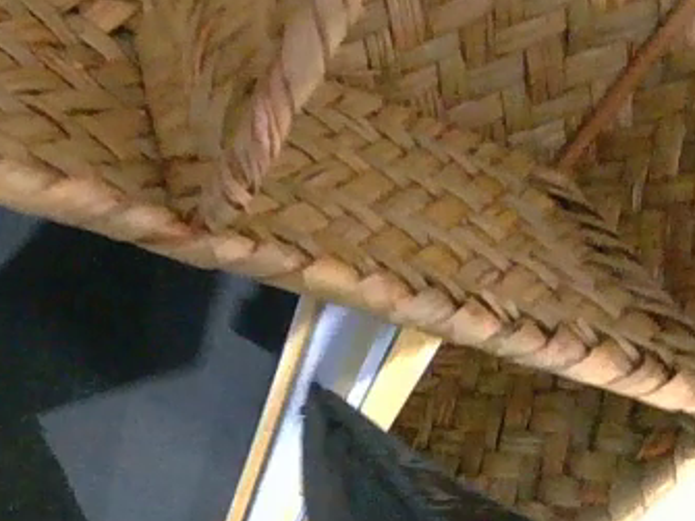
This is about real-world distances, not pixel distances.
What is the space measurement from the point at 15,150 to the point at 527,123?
0.11m

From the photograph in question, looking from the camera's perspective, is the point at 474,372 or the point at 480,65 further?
the point at 474,372

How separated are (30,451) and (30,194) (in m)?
0.07

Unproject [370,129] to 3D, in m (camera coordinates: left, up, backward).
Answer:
(-0.003, 0.020, -0.144)

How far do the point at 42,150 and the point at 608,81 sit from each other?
11.3 centimetres

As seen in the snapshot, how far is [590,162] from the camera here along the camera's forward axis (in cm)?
17.4

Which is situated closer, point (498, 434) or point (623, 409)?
point (623, 409)

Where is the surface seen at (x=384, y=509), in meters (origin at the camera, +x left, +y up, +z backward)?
(-0.004, -0.026, -0.096)

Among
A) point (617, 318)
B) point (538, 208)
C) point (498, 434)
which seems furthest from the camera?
point (498, 434)

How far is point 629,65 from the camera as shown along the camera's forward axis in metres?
0.17

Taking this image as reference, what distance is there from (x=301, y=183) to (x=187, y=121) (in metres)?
0.02

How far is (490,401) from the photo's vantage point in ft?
0.59

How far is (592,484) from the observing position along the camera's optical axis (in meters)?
0.15

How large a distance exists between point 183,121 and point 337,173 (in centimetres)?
3.0

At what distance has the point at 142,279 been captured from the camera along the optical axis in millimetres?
124

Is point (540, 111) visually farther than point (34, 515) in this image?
Yes

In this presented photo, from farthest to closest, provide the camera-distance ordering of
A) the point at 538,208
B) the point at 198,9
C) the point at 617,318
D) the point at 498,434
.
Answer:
the point at 498,434, the point at 538,208, the point at 617,318, the point at 198,9

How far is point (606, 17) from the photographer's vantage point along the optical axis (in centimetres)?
16.2

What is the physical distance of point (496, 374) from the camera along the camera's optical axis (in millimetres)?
182

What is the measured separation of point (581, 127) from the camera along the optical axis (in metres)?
0.17

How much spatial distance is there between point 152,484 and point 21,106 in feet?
0.23

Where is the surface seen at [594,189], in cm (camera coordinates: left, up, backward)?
(-4.2, 1.2, -17.1)

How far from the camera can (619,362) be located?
122mm
